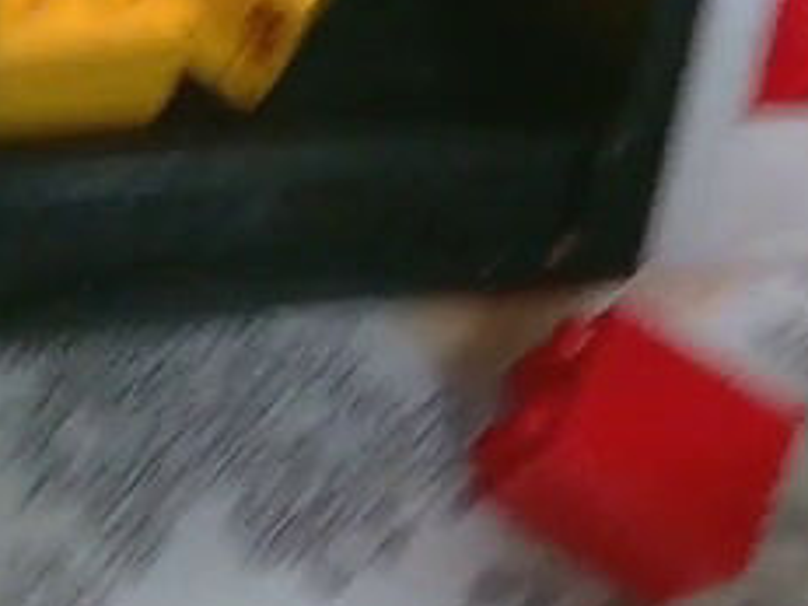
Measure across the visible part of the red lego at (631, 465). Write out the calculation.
Physical size ≈ 4.0 cm
Opposite edges: (579, 562), (691, 356)
Apparent size = sqrt((691 - 579)^2 + (562 - 356)^2) = 234 px
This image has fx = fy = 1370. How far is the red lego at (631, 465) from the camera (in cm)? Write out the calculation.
Distance from the camera = focal length * physical size / apparent size = 1370 * 4.0 / 234 = 23.4 cm
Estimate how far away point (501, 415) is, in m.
0.24
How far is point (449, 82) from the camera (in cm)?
25.9
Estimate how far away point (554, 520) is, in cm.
23.1
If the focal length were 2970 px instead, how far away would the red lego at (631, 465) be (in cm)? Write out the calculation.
Distance from the camera = focal length * physical size / apparent size = 2970 * 4.0 / 234 = 50.8 cm
